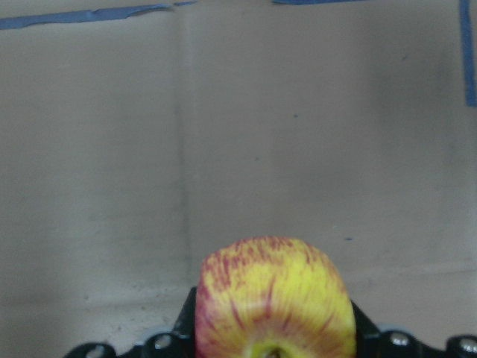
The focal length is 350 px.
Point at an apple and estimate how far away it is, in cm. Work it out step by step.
Pixel: (272, 300)
Edges: (196, 297), (348, 297)
Size in pixels = 348 − 196 = 152 px
True size ≈ 5.5 cm
Distance = focal length × true size ÷ size in pixels = 350 × 5.5 ÷ 152 = 12.7 cm
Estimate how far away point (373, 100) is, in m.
0.291
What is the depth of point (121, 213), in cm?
28.5
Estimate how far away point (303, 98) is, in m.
0.289
